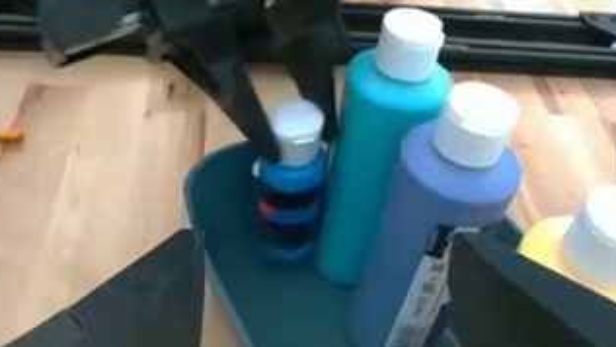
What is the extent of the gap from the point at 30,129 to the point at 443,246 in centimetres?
31.4

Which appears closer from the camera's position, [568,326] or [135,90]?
[568,326]

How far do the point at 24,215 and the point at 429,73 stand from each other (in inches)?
10.22

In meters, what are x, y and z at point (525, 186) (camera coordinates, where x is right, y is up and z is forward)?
(0.154, -0.009, 0.458)

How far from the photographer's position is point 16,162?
413 mm

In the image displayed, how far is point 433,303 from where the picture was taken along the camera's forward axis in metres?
0.286

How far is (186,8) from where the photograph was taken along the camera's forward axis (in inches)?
10.24

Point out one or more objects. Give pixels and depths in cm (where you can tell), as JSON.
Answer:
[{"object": "small blue bottle", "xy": [289, 180], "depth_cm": 30.6}, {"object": "periwinkle bottle", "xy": [439, 227]}, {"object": "teal bottle", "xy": [377, 139], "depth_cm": 29.1}]

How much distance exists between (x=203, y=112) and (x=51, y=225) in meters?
0.146

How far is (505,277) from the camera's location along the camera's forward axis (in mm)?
87

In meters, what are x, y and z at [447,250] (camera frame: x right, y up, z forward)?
(0.057, -0.032, 0.262)

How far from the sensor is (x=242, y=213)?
36.1 cm

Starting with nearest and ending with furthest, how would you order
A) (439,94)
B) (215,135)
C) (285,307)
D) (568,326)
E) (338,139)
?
1. (568,326)
2. (439,94)
3. (338,139)
4. (285,307)
5. (215,135)

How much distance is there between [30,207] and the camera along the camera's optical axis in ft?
1.270

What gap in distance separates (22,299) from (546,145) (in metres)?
0.385

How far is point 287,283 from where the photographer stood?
36.7 centimetres

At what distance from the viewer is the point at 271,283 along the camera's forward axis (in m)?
0.365

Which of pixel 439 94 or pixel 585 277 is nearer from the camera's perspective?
pixel 585 277
